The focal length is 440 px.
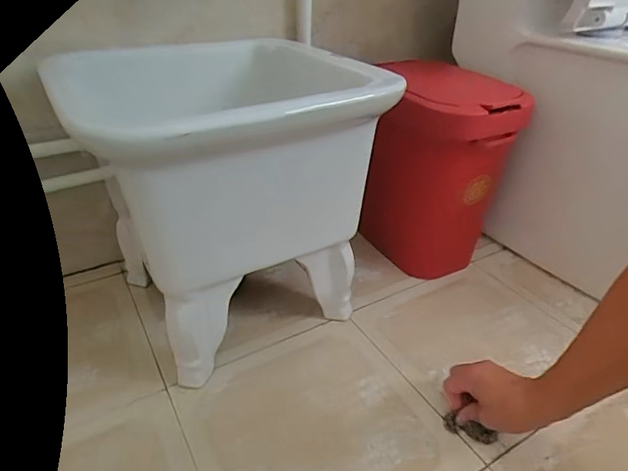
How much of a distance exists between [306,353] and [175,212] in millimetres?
313

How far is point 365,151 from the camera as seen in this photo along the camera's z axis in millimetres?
582

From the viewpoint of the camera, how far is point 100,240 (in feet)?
2.602

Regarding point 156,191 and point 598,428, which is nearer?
point 156,191

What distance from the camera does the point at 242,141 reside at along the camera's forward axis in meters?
0.439

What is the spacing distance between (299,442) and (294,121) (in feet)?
1.276

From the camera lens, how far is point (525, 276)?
84.7 centimetres

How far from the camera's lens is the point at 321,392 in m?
0.617

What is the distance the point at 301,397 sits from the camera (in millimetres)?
609

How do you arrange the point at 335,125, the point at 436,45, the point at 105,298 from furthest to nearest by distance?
the point at 436,45 → the point at 105,298 → the point at 335,125

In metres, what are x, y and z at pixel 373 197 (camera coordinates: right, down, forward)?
(0.091, -0.058, 0.670)

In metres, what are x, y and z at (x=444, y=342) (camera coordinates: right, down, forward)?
(0.208, 0.170, 0.702)

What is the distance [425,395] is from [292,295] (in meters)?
0.296

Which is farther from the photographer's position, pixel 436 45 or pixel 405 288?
pixel 436 45

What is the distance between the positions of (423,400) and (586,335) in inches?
9.74

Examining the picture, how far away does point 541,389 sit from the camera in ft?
1.591

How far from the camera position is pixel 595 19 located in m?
0.681

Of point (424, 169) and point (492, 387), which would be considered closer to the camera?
point (492, 387)

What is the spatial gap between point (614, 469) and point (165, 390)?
576 millimetres

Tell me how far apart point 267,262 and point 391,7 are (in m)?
0.635

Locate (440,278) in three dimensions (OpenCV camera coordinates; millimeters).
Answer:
(238, 80, 830)

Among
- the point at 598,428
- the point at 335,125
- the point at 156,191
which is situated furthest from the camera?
the point at 598,428

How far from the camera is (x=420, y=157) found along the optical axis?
64.0 cm
